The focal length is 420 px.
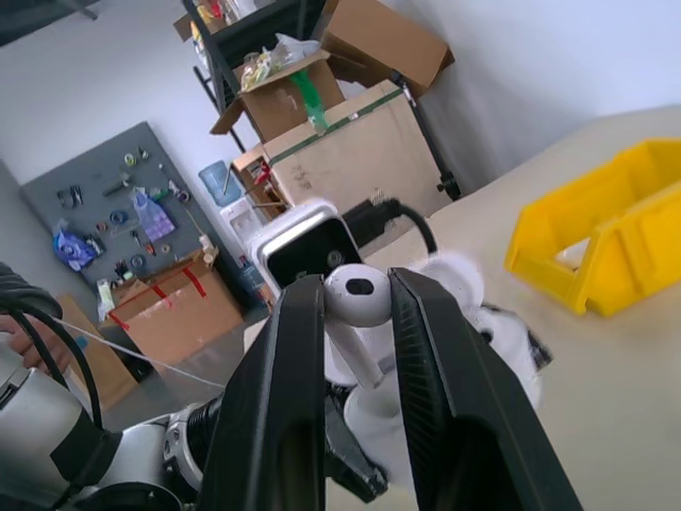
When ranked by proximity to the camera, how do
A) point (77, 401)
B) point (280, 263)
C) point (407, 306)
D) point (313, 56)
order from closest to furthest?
point (407, 306)
point (280, 263)
point (77, 401)
point (313, 56)

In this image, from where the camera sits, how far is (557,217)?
16.89 inches

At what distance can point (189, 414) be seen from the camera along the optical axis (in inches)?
12.02

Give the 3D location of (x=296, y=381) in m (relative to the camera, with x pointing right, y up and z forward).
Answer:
(-0.006, -0.019, 0.062)

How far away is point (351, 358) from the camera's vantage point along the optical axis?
4.61 inches

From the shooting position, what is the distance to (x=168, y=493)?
0.281 metres

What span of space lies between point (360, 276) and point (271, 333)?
0.037m

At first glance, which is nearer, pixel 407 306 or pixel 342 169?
pixel 407 306

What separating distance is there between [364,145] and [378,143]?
0.031 metres

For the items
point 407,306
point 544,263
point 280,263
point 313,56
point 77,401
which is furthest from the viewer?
point 313,56

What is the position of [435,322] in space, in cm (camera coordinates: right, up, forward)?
(1.7, -1.1, 7.1)

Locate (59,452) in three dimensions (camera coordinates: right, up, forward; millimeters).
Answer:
(-171, -121, 255)

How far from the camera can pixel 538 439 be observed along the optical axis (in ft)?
0.194

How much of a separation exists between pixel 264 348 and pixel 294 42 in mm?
932

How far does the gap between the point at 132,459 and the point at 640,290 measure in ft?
1.323

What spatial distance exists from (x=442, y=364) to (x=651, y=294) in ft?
1.188

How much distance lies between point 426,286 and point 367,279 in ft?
0.065

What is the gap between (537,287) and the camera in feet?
1.318

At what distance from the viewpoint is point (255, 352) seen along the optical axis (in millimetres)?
70

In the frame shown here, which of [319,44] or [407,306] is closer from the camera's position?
[407,306]

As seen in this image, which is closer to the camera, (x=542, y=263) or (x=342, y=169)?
(x=542, y=263)

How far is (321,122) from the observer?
0.876 metres

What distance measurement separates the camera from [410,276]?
0.095 meters
